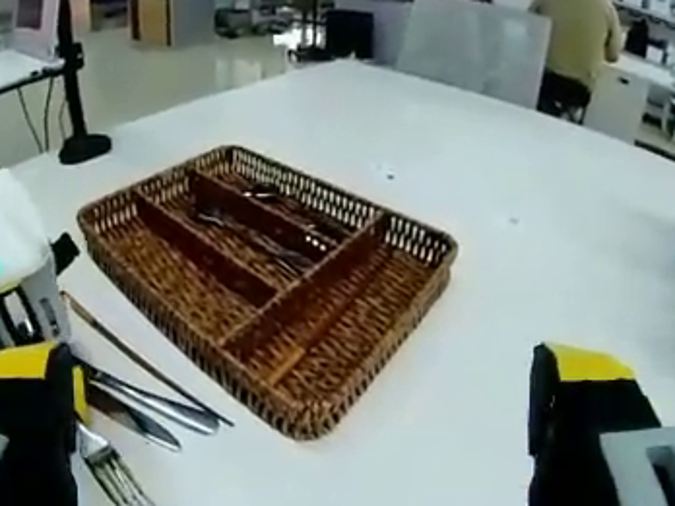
[INFO] the surface at (x=194, y=37) z distance from camera: 176.1in
[INFO] larger camera distance the surface at (x=330, y=80) or the surface at (x=377, y=39): the surface at (x=377, y=39)
[INFO] the surface at (x=227, y=66) range from camera: 149.6in
[INFO] the surface at (x=158, y=322) or the surface at (x=222, y=479) farther away: the surface at (x=158, y=322)
[INFO] the surface at (x=284, y=351) distance from viewpoint: 13.6in
[INFO] straight-line distance the surface at (x=194, y=37) to the surface at (x=284, y=351): 208.3in
[INFO] 3D distance between the surface at (x=222, y=479) and the surface at (x=227, y=66): 166.9in
